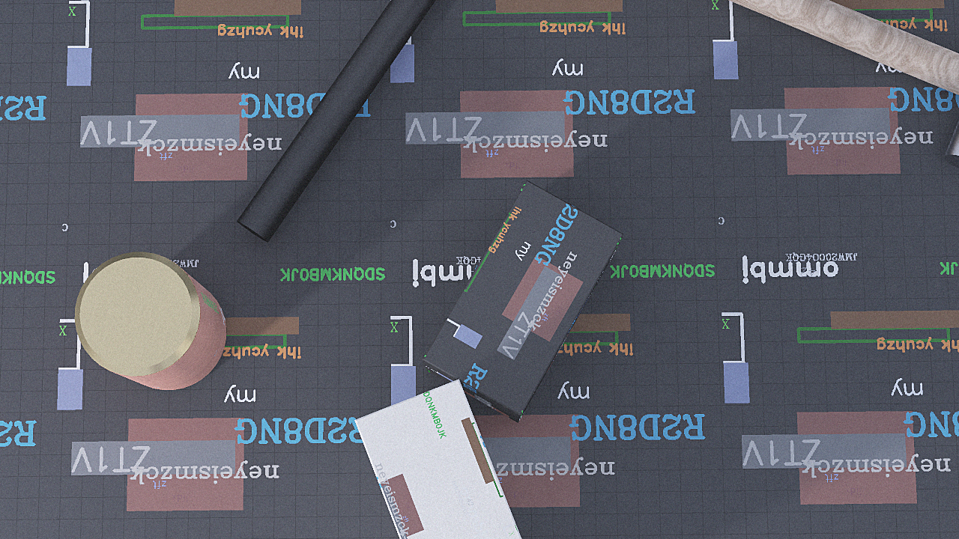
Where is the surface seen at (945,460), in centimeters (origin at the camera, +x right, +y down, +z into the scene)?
(30.1, 12.3, 106.2)

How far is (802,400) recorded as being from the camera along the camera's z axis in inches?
42.05

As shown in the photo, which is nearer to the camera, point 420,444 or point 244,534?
point 420,444

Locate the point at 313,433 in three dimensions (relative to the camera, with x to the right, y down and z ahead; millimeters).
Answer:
(-107, 106, 1065)

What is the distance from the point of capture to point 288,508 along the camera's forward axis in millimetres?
1058

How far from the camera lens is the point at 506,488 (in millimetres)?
1060

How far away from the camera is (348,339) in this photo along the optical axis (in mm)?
1075

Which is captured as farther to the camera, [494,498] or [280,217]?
[280,217]

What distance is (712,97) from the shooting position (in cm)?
109.9

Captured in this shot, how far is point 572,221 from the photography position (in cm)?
101.0

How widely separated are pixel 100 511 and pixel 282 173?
24.7cm

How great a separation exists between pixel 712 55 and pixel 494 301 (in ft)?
0.794

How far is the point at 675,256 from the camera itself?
1.083 m

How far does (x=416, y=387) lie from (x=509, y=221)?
0.445 feet

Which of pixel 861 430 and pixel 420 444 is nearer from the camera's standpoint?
pixel 420 444

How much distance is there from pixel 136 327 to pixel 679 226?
36.0 cm

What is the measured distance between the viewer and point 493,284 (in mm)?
1004

